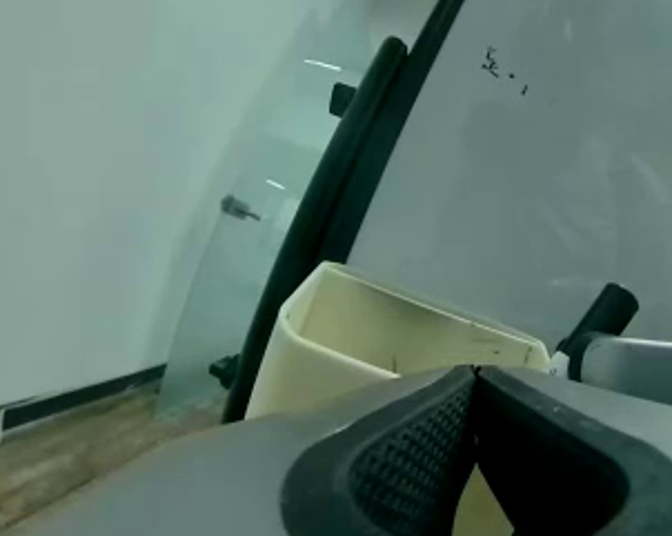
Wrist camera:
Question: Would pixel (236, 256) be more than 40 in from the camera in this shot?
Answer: Yes

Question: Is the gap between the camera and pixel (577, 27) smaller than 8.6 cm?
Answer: No

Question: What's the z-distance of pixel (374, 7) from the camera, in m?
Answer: 2.296

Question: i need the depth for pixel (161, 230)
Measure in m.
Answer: 1.577

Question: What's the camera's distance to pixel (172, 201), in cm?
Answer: 157.7

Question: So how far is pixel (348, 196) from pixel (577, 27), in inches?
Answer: 10.5

